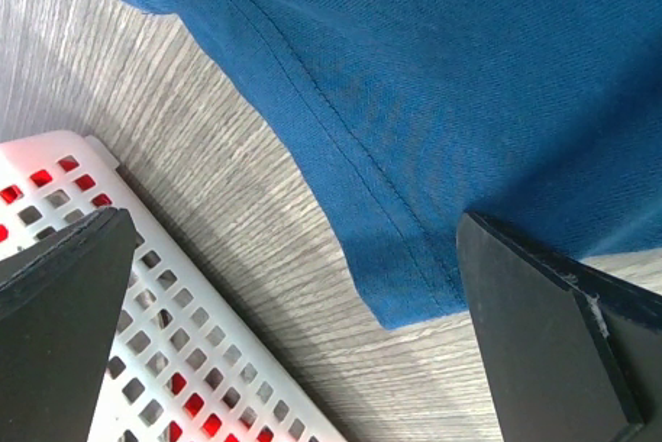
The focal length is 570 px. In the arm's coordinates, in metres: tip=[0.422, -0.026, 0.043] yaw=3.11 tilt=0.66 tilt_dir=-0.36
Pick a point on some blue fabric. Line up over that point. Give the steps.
Blue fabric: pixel (496, 9)
Where the gripper would land: (346, 171)
Gap right in the picture ≈ 0.031 m
Gap up in the picture ≈ 0.059 m
Picture right, in the arm's axes = (cos(yaw), sin(yaw)) = (cos(3.11), sin(3.11)) = (-1.000, 0.032)
Picture up, in the arm's axes = (-sin(yaw), cos(yaw)) = (-0.032, -1.000)
Move = gap right × picture right + gap up × picture up = 0.031 × (-1.000, 0.032) + 0.059 × (-0.032, -1.000) = (-0.033, -0.058) m
Goal = tip + move = (0.422, -0.026) + (-0.033, -0.058) = (0.389, -0.084) m
Distance to move = √((-0.033)² + (-0.058)²) = 0.067 m
Lined up before the move (within 0.02 m)? 0.067 ≥ 0.02, so no
